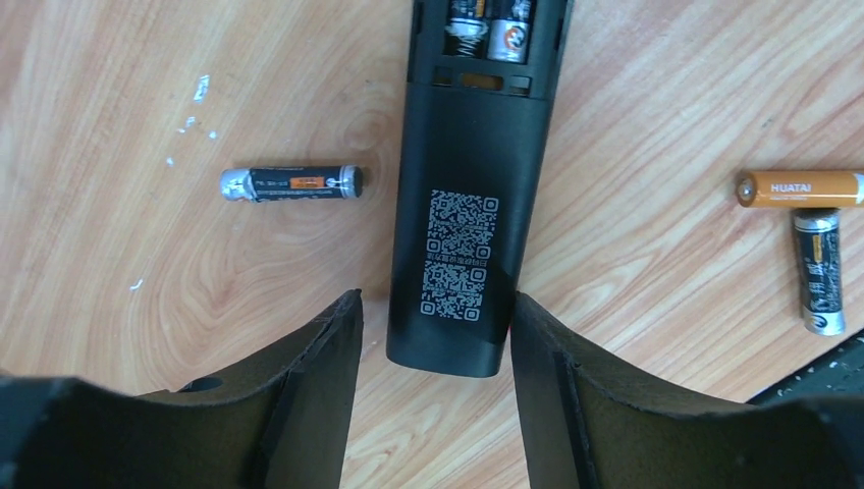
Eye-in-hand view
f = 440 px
1. If the left and right halves of the photo were swapped, would the dark battery at [817, 221] end up in the left half?
[A] yes
[B] no
[A] yes
2. Which side of centre would the dark battery at [817, 221] appear on in a copy of this photo wrongly mirrored left-to-right twice, left or right?
[A] right
[B] left
[A] right
3. To make more packing room between the gripper and the orange battery at [766, 188], which direction should the orange battery at [766, 188] be pushed, as seen from the camera, right or left?
[A] right
[B] left
[A] right
